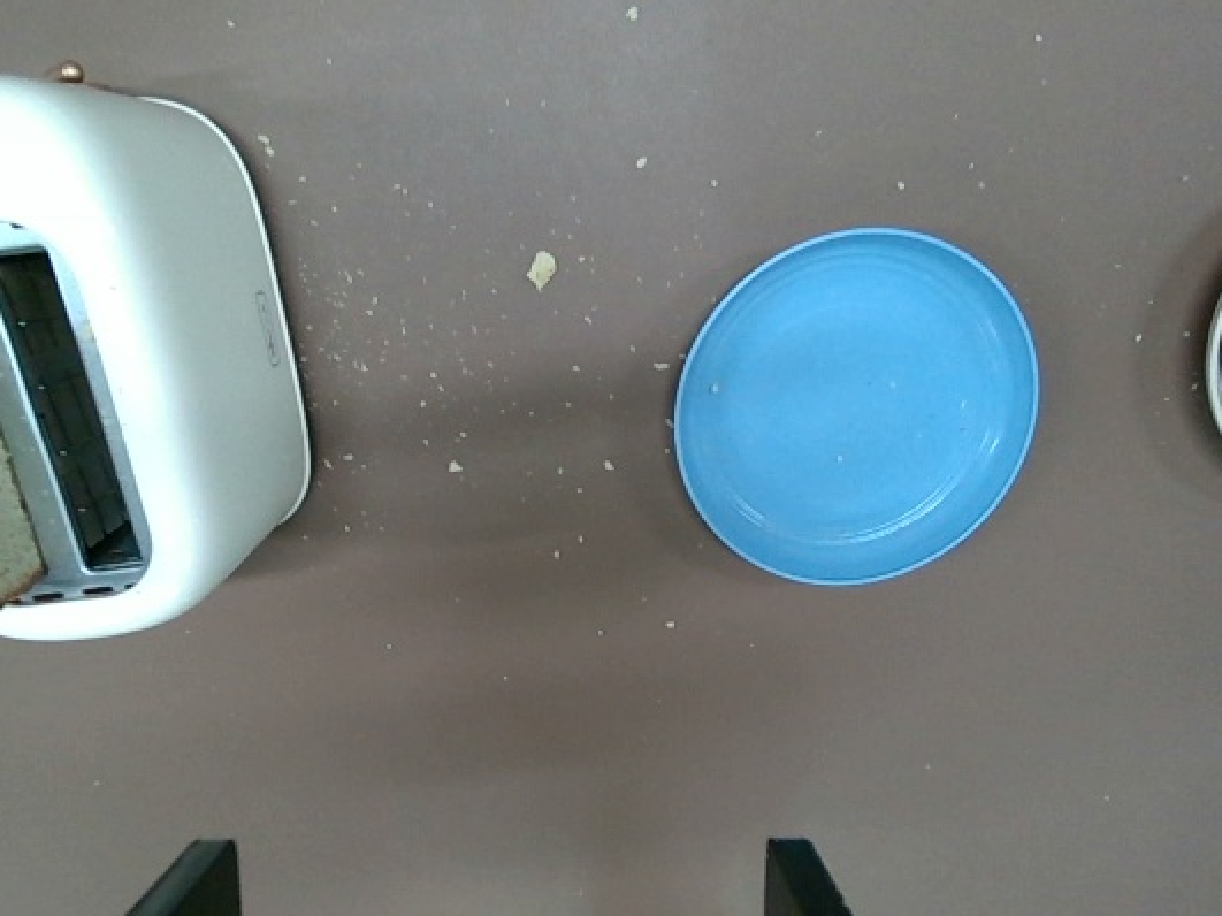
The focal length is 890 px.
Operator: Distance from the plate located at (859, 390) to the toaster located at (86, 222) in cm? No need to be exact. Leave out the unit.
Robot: 38
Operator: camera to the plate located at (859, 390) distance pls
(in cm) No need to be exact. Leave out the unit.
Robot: 50
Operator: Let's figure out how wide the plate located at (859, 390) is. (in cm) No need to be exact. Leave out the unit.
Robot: 20
